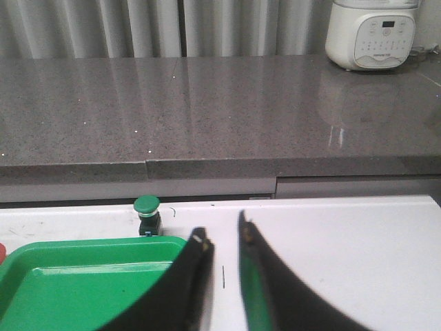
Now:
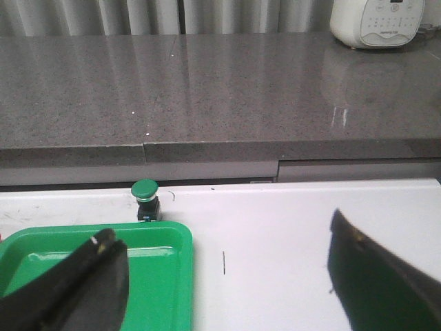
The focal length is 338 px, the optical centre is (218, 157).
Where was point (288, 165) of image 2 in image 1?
[286, 182]
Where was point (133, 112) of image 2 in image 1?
[136, 131]
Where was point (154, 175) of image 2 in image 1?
[156, 191]
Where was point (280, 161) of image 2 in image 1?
[277, 177]
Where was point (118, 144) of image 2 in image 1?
[121, 161]
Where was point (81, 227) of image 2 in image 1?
[84, 242]
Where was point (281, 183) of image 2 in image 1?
[279, 199]
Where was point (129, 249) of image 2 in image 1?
[130, 264]
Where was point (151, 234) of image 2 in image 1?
[153, 248]
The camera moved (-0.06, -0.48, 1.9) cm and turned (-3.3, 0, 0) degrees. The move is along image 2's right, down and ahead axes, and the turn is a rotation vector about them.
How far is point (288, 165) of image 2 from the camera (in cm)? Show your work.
Same point in image 1: (286, 182)
Lens distortion: small
With the camera's turn undone = (286, 182) rotated by (3.3, 0, 0) degrees = (286, 162)
Shift in y = 162 − 165 = -3 px, too small to triangulate
Depth by eye ≈ 59.6 cm
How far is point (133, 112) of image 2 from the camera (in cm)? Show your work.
Same point in image 1: (136, 131)
Lens distortion: small
With the camera's turn undone = (136, 131) rotated by (3.3, 0, 0) degrees = (135, 111)
Shift in x = 135 − 133 = 2 px, too small to triangulate
Depth by eye ≈ 64.0 cm
